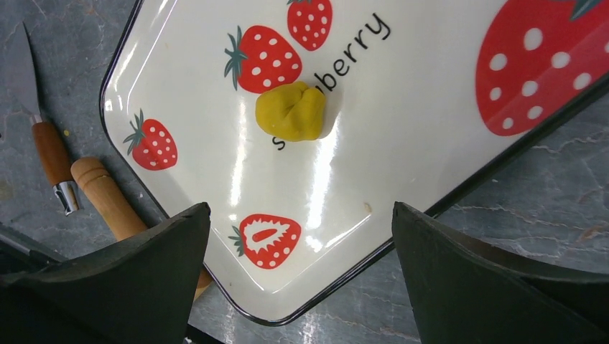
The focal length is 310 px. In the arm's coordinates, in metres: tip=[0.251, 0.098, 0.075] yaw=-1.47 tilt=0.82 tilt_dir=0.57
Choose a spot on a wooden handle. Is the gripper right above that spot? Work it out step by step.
Wooden handle: at (47, 140)
Where the gripper would land: (344, 183)
Gap right in the picture ≈ -0.336 m
Gap up in the picture ≈ 0.022 m
Picture right, in the arm's axes = (cos(yaw), sin(yaw)) = (cos(-1.47), sin(-1.47)) = (0.101, -0.995)
Picture up, in the arm's axes = (-sin(yaw), cos(yaw)) = (0.995, 0.101)
Move = gap right × picture right + gap up × picture up = -0.336 × (0.101, -0.995) + 0.022 × (0.995, 0.101) = (-0.012, 0.337) m
Target = tip + move = (0.251, 0.098) + (-0.012, 0.337) = (0.239, 0.435) m
Distance to move = √((-0.012)² + 0.337²) = 0.337 m
Lined up (within 0.02 m)? 0.337 ≥ 0.02, so no
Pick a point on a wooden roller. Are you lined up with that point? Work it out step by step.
Wooden roller: at (95, 183)
Where the gripper would land: (344, 183)
Gap right in the picture ≈ -0.250 m
Gap up in the picture ≈ -0.018 m
Picture right, in the arm's axes = (cos(yaw), sin(yaw)) = (cos(-1.47), sin(-1.47)) = (0.101, -0.995)
Picture up, in the arm's axes = (-sin(yaw), cos(yaw)) = (0.995, 0.101)
Move = gap right × picture right + gap up × picture up = -0.250 × (0.101, -0.995) + (-0.018) × (0.995, 0.101) = (-0.043, 0.247) m
Target = tip + move = (0.251, 0.098) + (-0.043, 0.247) = (0.208, 0.345) m
Distance to move = √((-0.043)² + 0.247²) = 0.251 m
Lined up (within 0.02 m)? 0.251 ≥ 0.02, so no
